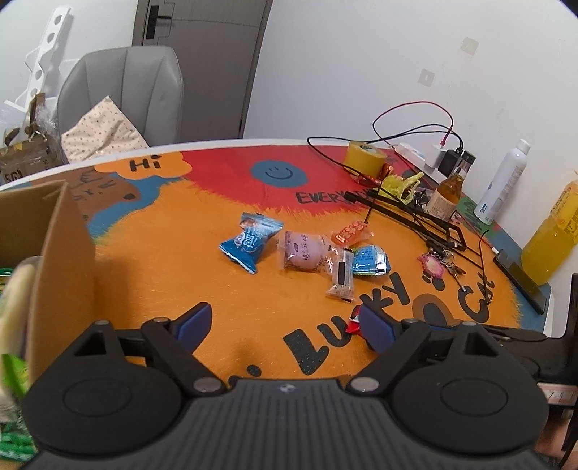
Find the real distance, not the image one, between the spot at (317, 156) and the spot at (233, 182).
[A] 98.0 cm [B] 21.9 cm [C] 36.1 cm [D] 59.5 cm
-> B
How far is the spot at (205, 53) to the spot at (323, 336)?
[A] 187.9 cm [B] 29.5 cm [C] 54.7 cm [D] 101.4 cm
-> A
How much distance separates the camera from the spot at (233, 182)?
[A] 38.7 cm [B] 18.6 cm [C] 80.2 cm [D] 166.2 cm
-> A
I'd like the distance from the camera to the spot at (205, 53).
[A] 96.3 cm [B] 141.4 cm [C] 65.6 cm
-> B
Distance of the spot at (445, 101) relative to the spot at (387, 76)?
[A] 52.3 cm [B] 26.7 cm
-> B
I'd like the distance from the camera to the spot at (121, 234).
[A] 17.8 cm [B] 26.3 cm
-> B
Which object lies further away from the lens, the spot at (323, 336) or the spot at (317, 156)?
[A] the spot at (323, 336) [B] the spot at (317, 156)
-> B
